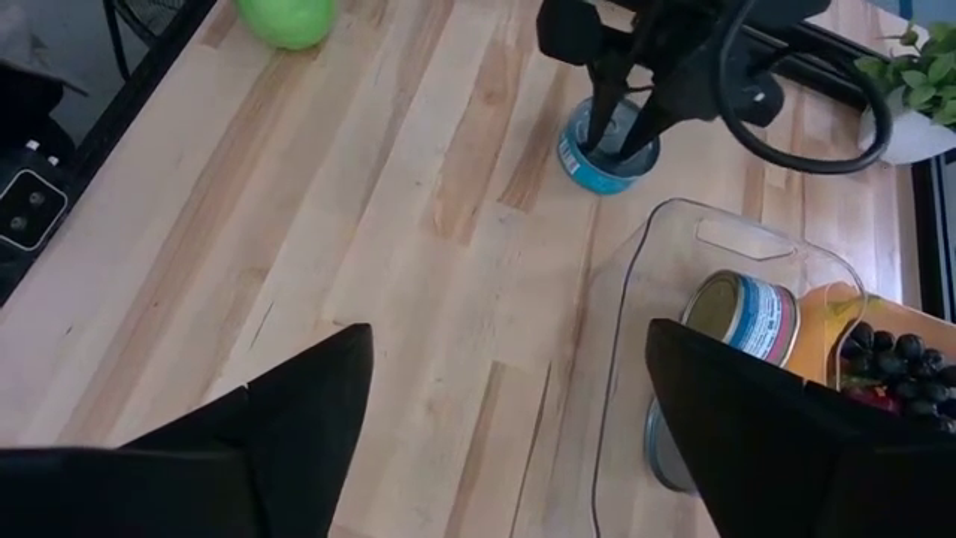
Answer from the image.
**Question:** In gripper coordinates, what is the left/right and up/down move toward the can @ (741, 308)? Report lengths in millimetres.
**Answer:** In gripper coordinates, pointing the fingers straight at the can @ (741, 308) calls for a shift of 173 mm to the right and 88 mm down.

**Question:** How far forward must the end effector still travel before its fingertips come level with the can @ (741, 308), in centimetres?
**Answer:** The along-axis distance from the fingertips to the can @ (741, 308) works out to 20.7 cm.

